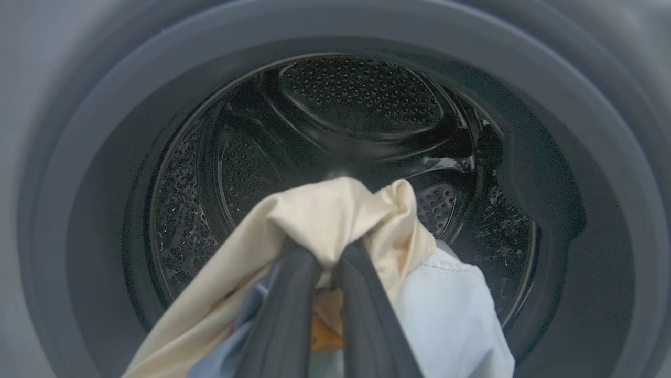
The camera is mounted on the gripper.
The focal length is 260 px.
The camera is separated from point (124, 346) by 161mm.
The camera depth at point (47, 260) is 121mm.
Looking through the camera, point (57, 365) is about 133mm away.
Measured point to point, point (57, 365) and point (124, 346) are 34mm apart.
